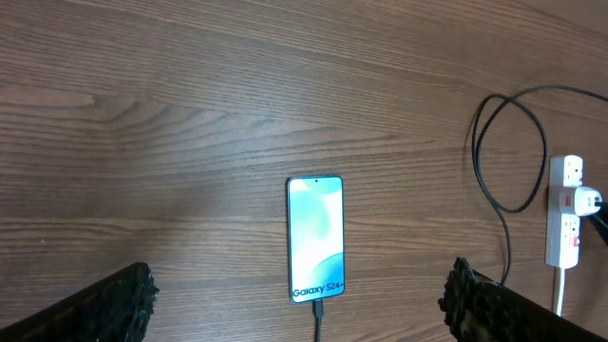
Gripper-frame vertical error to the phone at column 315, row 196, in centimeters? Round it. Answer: 13 cm down.
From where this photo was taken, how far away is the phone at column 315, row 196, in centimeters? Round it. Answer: ~39 cm.
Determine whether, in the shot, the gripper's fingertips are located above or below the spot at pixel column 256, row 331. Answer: Above.
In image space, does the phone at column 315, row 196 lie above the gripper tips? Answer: Yes.
